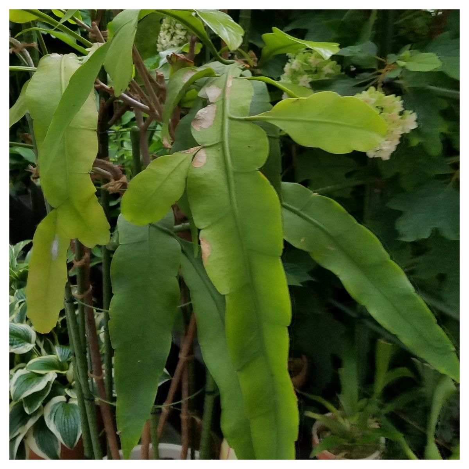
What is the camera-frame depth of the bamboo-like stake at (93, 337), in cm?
61.0
